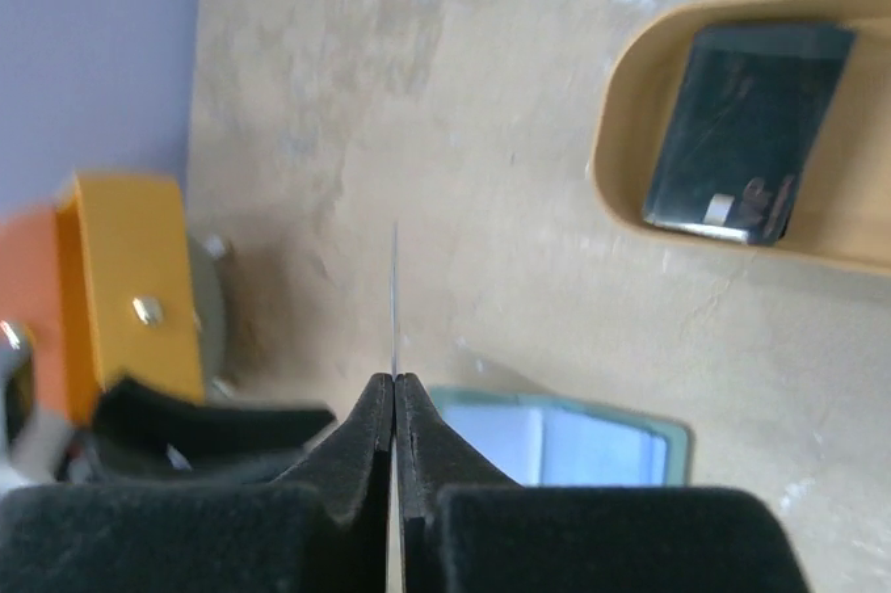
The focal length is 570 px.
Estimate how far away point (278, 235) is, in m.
0.56
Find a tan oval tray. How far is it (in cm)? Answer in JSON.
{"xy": [866, 226], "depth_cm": 23.3}
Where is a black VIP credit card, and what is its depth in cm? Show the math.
Location: (766, 66)
Edge pixels: (676, 104), (810, 145)
Size in pixels = √((810 − 676)² + (145 − 104)²) = 140 px
Actual size ≈ 5.7 cm
Distance from the camera = focal length × actual size ÷ size in pixels = 570 × 5.7 ÷ 140 = 23.2 cm
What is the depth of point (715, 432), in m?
0.28
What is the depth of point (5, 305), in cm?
46.9
